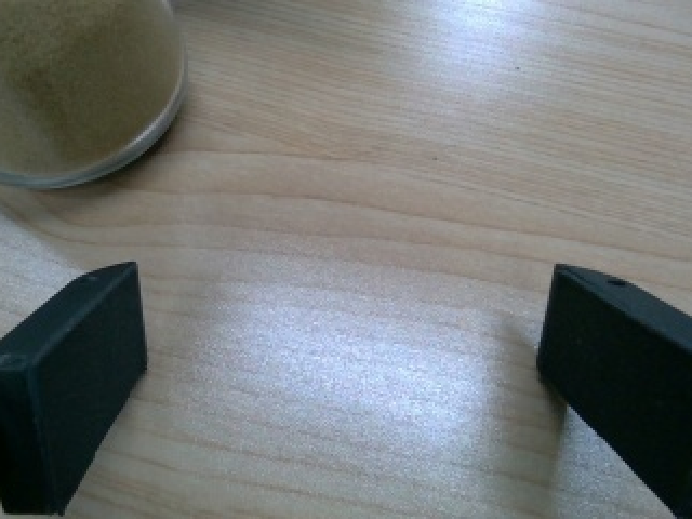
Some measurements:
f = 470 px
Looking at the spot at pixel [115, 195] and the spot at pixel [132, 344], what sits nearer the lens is the spot at pixel [132, 344].
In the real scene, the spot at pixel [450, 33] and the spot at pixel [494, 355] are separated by 11 centimeters, point to point.
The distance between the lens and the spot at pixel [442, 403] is 10 centimeters.
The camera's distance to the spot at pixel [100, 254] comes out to 11 centimeters.
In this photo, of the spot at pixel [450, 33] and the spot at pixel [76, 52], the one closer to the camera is the spot at pixel [76, 52].
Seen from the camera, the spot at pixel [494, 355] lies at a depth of 11 centimeters.
